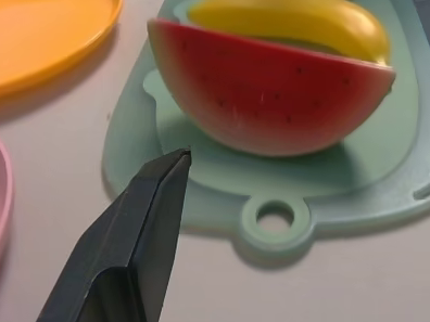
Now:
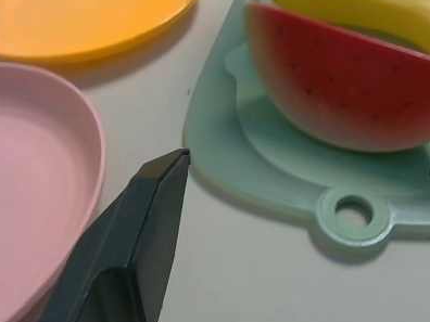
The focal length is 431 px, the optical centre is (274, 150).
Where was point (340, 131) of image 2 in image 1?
[256, 139]
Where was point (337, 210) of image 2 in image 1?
[258, 217]
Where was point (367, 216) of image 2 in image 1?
[289, 219]
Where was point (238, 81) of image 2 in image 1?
[157, 101]
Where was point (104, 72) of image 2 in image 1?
[20, 105]
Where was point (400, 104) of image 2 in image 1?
[307, 105]
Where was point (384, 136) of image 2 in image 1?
[299, 138]
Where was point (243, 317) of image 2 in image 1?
out of view
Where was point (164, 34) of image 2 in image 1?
[83, 62]
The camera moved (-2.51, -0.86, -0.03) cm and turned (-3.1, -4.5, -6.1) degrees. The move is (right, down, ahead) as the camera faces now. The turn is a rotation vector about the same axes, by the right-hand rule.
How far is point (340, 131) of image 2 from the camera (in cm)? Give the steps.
Match in image 1: (256, 139)
Lens distortion: small
With the camera's turn undone = (256, 139) rotated by (3.1, 4.5, 6.1) degrees = (292, 116)
Disparity in x = 292 - 340 = -48 px
Pixels from centre = 292 - 274 = 18 px
Depth = (focal length * move right - pixels from centre * move ahead) / disparity = (431 * (-2.51) - 18 * (-0.03)) / (-48) = (-1081.81 - (-0.54)) / (-48) = -1081.27 / (-48) = 22.5 cm
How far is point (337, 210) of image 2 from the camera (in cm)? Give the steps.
Match in image 1: (258, 217)
Lens distortion: small
With the camera's turn undone = (258, 217) rotated by (3.1, 4.5, 6.1) degrees = (286, 193)
Disparity in x = 286 - 337 = -51 px
Pixels from centre = 286 - 274 = 12 px
Depth = (focal length * move right - pixels from centre * move ahead) / disparity = (431 * (-2.51) - 12 * (-0.03)) / (-51) = (-1081.81 - (-0.36)) / (-51) = -1081.45 / (-51) = 21.2 cm
